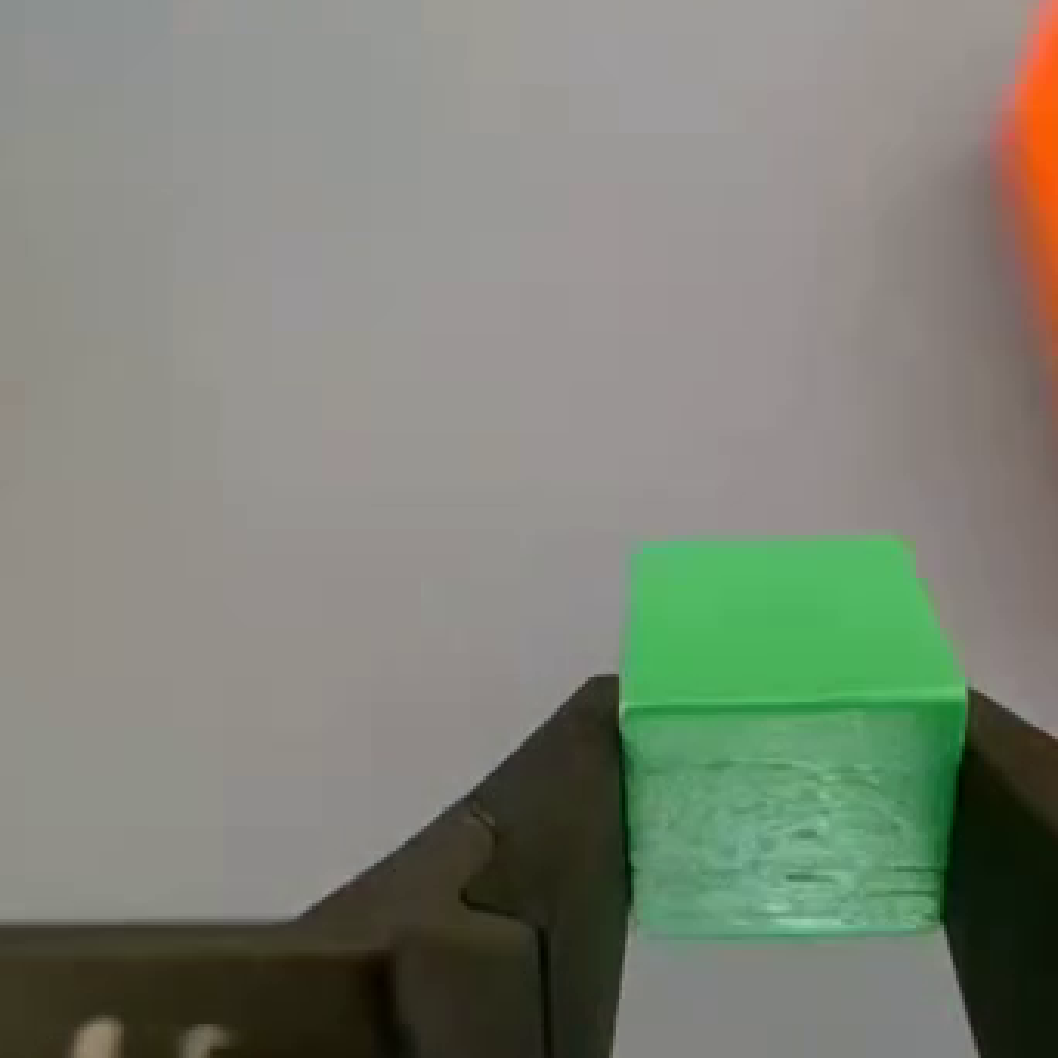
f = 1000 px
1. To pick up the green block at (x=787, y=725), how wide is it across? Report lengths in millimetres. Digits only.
29
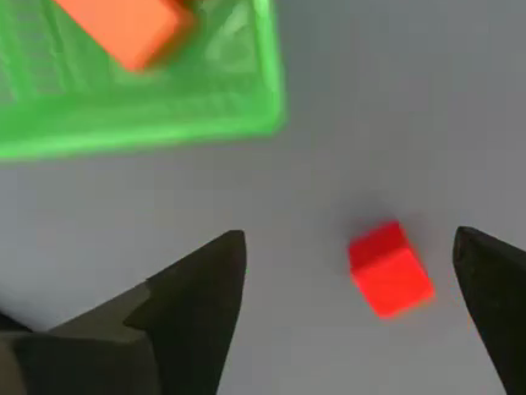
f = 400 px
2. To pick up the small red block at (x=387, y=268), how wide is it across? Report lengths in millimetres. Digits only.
33
